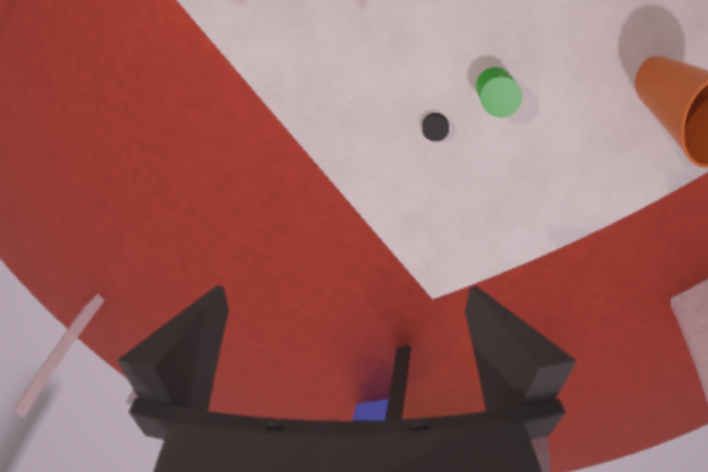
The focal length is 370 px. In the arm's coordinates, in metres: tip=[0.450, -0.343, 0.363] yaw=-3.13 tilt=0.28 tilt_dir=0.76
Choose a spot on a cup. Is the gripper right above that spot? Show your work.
Cup: pixel (707, 115)
Spot straight below the gripper: (404, 86)
Error right in the image ≈ 0.306 m
Error up in the image ≈ 0.048 m (measured in the arm's xy plane; from this camera angle, the point appears below the landing spot)
Image right, in the arm's axes = (cos(yaw), sin(yaw)) = (cos(-3.13), sin(-3.13)) = (-1.000, -0.012)
Image up, in the arm's axes = (-sin(yaw), cos(yaw)) = (0.012, -1.000)
Move = error right × image right + error up × image up = 0.306 × (-1.000, -0.012) + 0.048 × (0.012, -1.000) = (-0.305, -0.052) m
New position = tip + move = (0.450, -0.343) + (-0.305, -0.052) = (0.145, -0.395) m
Length of the move = √((-0.305)² + (-0.052)²) = 0.309 m
Lined up (within 0.02 m)? 0.309 ≥ 0.02, so no
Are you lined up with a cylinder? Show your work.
Cylinder: pixel (499, 92)
Spot straight below the gripper: (404, 86)
Error right in the image ≈ 0.088 m
Error up in the image ≈ 0.017 m
Image right, in the arm's axes = (cos(yaw), sin(yaw)) = (cos(-3.13), sin(-3.13)) = (-1.000, -0.012)
Image up, in the arm's axes = (-sin(yaw), cos(yaw)) = (0.012, -1.000)
Move = error right × image right + error up × image up = 0.088 × (-1.000, -0.012) + 0.017 × (0.012, -1.000) = (-0.088, -0.018) m
New position = tip + move = (0.450, -0.343) + (-0.088, -0.018) = (0.362, -0.361) m
Length of the move = √((-0.088)² + (-0.018)²) = 0.090 m
Lined up (within 0.02 m)? 0.090 ≥ 0.02, so no
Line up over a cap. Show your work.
Cap: pixel (435, 127)
Spot straight below the gripper: (404, 86)
Error right in the image ≈ 0.037 m
Error up in the image ≈ -0.036 m
Image right, in the arm's axes = (cos(yaw), sin(yaw)) = (cos(-3.13), sin(-3.13)) = (-1.000, -0.012)
Image up, in the arm's axes = (-sin(yaw), cos(yaw)) = (0.012, -1.000)
Move = error right × image right + error up × image up = 0.037 × (-1.000, -0.012) + (-0.036) × (0.012, -1.000) = (-0.037, 0.036) m
New position = tip + move = (0.450, -0.343) + (-0.037, 0.036) = (0.413, -0.307) m
Length of the move = √((-0.037)² + 0.036²) = 0.052 m
Lined up before moving (within 0.02 m)? 0.052 ≥ 0.02, so no
